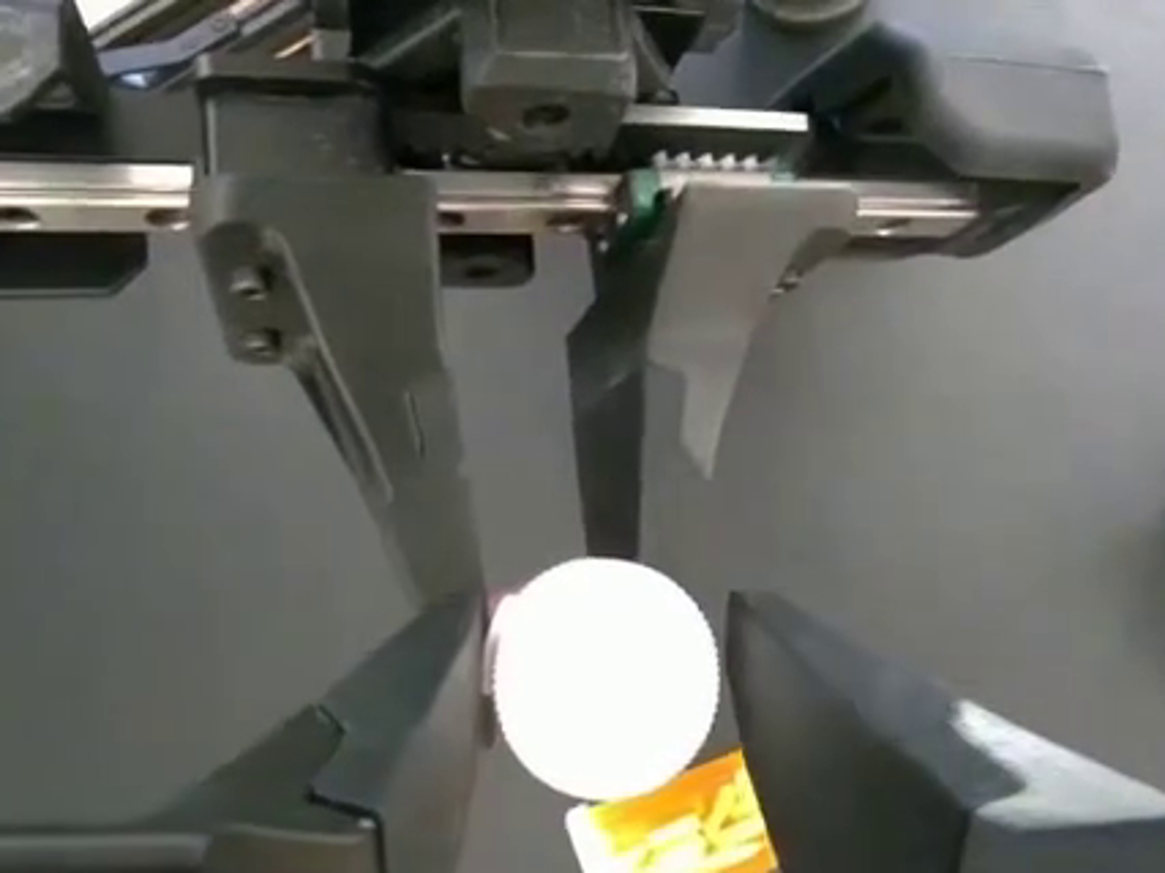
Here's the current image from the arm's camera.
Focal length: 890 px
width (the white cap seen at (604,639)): 23 millimetres
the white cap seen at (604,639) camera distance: 91 millimetres
